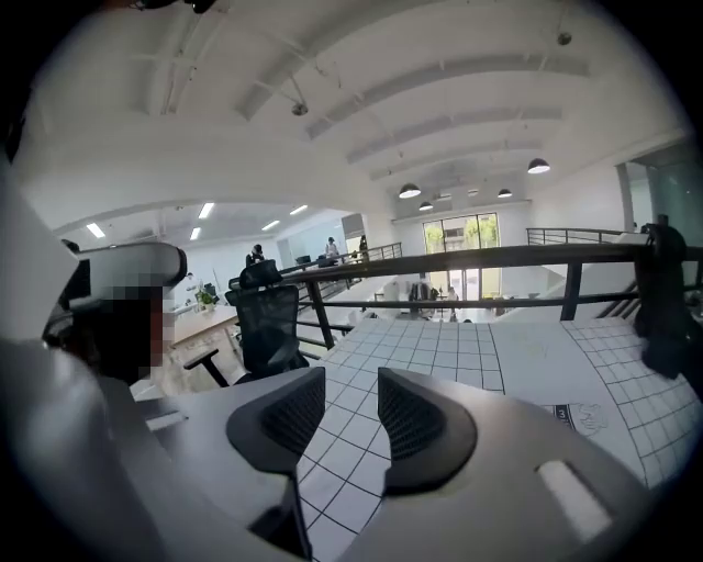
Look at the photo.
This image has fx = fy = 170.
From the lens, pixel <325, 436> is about 11 in away.
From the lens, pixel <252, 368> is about 38 in away.
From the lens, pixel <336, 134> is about 113 in away.
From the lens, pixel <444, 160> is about 149 in away.
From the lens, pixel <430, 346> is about 20 in away.
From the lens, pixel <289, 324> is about 40 in away.
